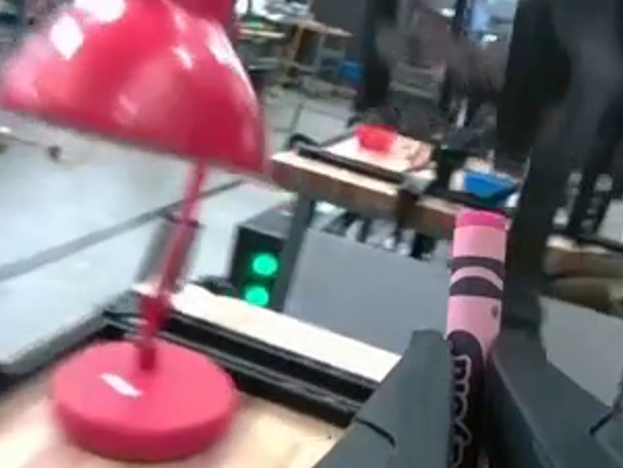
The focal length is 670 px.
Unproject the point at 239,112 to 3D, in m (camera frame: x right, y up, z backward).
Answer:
(-0.030, 0.053, -0.302)

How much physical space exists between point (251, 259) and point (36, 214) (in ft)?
5.129

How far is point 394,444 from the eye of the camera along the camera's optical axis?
0.066m

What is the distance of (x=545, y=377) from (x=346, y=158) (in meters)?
1.808

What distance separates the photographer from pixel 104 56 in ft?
0.942

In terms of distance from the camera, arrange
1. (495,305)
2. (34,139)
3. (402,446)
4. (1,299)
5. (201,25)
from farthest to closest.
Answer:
(34,139) > (1,299) > (201,25) > (495,305) > (402,446)

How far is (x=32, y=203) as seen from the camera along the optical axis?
344.8 centimetres

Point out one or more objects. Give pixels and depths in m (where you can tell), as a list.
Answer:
- wrapped shaft (464, 396)
- pink crayon (479, 293): 0.100 m

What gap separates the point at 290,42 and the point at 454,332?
5.505m

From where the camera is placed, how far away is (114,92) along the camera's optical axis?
0.926ft

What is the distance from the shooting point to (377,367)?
740mm

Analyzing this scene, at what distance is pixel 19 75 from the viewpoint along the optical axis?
0.959ft

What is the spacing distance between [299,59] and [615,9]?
17.620 ft

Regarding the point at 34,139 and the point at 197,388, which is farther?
the point at 34,139

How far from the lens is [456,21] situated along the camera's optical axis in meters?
0.242

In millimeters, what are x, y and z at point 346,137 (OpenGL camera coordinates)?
(124, 314, -2215)

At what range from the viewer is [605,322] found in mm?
1541

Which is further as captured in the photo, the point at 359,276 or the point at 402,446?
the point at 359,276
